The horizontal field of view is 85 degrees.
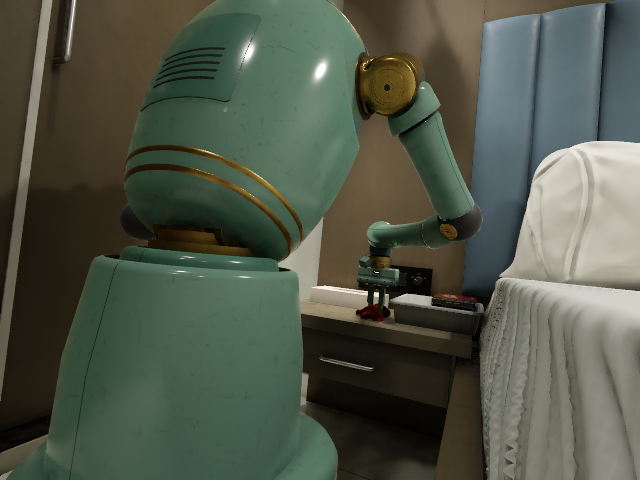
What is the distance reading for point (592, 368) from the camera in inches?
6.94

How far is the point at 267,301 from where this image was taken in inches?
18.60

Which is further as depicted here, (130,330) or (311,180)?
(311,180)

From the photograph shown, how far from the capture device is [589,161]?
91.0cm

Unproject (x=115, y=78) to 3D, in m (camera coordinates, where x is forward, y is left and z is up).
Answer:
(1.059, 0.619, 0.489)

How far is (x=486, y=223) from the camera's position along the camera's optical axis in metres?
1.11

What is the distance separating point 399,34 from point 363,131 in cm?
37.8

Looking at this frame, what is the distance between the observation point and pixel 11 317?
2.828 feet

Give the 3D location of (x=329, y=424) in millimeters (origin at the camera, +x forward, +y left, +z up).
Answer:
(1175, -32, -620)

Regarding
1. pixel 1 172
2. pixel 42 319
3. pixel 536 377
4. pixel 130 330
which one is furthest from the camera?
pixel 42 319

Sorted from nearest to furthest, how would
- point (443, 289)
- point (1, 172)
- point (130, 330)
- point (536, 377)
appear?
point (536, 377) < point (130, 330) < point (1, 172) < point (443, 289)

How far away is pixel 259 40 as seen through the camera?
0.51 metres

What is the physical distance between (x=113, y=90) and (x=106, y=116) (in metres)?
0.09

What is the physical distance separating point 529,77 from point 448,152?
68.3 cm

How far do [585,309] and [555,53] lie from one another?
3.875 feet

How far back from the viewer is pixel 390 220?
126.6 cm

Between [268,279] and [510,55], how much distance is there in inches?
44.70

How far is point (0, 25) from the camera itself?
740 mm

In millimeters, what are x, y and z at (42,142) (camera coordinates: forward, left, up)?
(896, 711, 250)

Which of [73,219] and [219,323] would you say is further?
[73,219]

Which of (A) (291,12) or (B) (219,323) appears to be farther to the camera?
(A) (291,12)

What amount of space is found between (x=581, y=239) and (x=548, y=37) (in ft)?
2.21

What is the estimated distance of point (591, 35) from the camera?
3.406 ft
